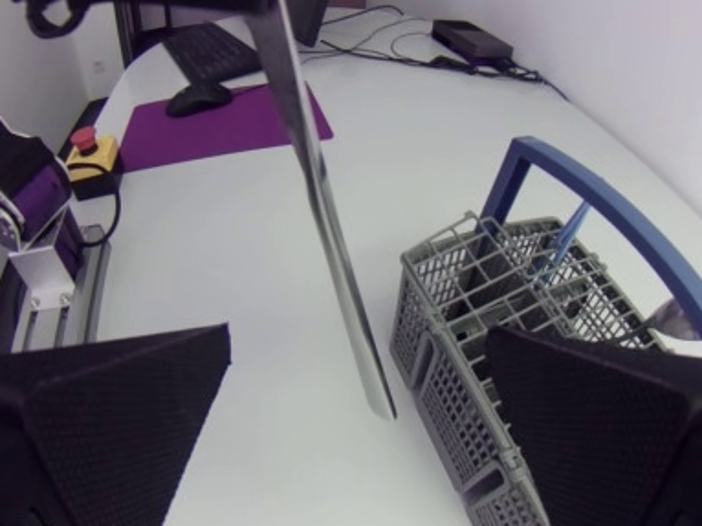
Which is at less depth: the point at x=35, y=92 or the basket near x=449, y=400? the basket near x=449, y=400
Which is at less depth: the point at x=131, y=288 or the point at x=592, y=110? the point at x=131, y=288
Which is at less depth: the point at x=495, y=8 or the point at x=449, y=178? the point at x=449, y=178
